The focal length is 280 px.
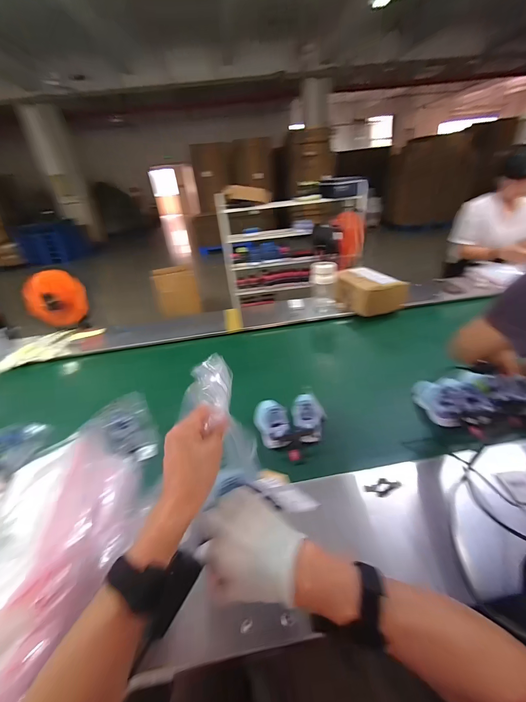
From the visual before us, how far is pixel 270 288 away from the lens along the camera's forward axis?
249.0cm

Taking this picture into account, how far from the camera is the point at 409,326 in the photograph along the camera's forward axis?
1017 mm

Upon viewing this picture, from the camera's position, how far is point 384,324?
1111 millimetres

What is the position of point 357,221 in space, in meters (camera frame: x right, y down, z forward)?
(0.711, -0.979, 2.135)

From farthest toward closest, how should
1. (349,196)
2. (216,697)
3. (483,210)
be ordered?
(349,196) → (483,210) → (216,697)

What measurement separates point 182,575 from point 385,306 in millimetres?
1102

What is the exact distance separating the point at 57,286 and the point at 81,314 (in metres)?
0.178

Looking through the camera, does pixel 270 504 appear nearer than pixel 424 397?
Yes

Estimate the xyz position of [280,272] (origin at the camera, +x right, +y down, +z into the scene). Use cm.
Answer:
(14.8, -67.0, 242.4)

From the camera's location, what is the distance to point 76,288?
4.768ft

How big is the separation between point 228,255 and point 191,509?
7.583 feet

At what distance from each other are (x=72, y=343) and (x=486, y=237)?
2143 millimetres

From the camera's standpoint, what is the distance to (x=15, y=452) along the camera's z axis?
748mm

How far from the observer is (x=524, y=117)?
1847 millimetres

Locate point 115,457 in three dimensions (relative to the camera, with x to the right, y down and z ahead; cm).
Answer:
(-25.5, 18.4, 48.9)

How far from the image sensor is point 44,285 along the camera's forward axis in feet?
4.413

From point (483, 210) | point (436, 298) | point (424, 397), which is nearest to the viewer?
point (424, 397)

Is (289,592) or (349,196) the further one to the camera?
(349,196)

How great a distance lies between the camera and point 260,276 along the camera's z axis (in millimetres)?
2469

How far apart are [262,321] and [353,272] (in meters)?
1.013

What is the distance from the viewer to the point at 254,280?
8.131 ft

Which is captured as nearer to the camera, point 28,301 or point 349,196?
point 28,301

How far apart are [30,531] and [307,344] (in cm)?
106.6
